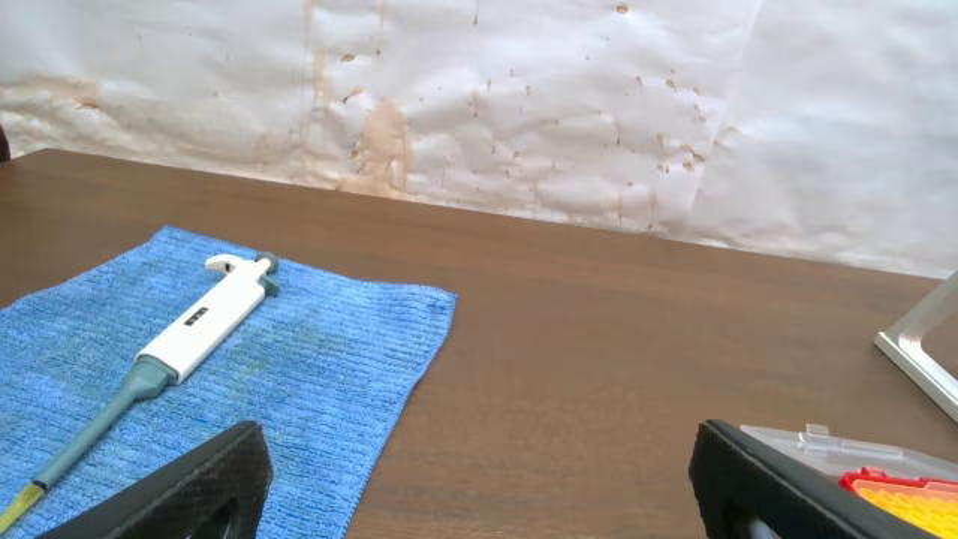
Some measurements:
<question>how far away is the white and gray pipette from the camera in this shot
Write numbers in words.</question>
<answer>Thirty-one centimetres.</answer>
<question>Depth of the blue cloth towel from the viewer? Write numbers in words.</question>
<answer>Thirty-four centimetres.</answer>
